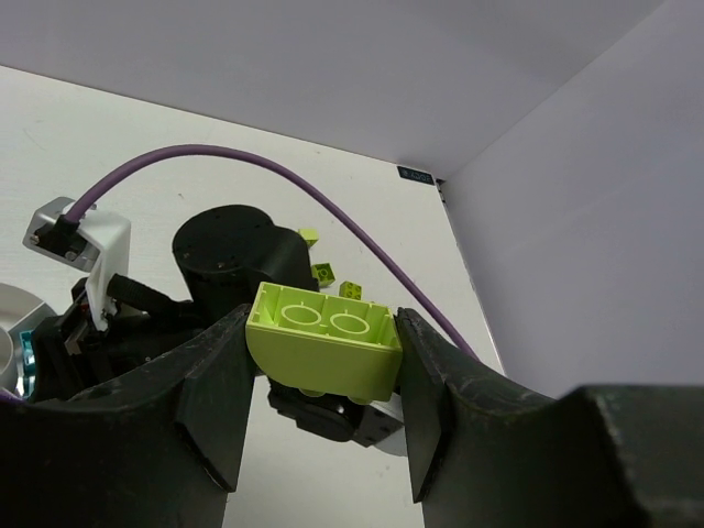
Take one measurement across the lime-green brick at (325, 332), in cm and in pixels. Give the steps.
True size ~ 3.1 cm
Edges: (313, 393), (333, 296)
Size in pixels = sqrt((333 - 313)**2 + (393 - 296)**2) = 99 px
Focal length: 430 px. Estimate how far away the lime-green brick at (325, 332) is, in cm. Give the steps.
Depth = focal length * true size / size in pixels = 430 * 3.1 / 99 = 13.5 cm
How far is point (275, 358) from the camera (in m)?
0.13
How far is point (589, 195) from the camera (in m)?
0.79
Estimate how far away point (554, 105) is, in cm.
85.6
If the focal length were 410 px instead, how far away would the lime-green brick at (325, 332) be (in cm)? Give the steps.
Depth = focal length * true size / size in pixels = 410 * 3.1 / 99 = 12.8 cm
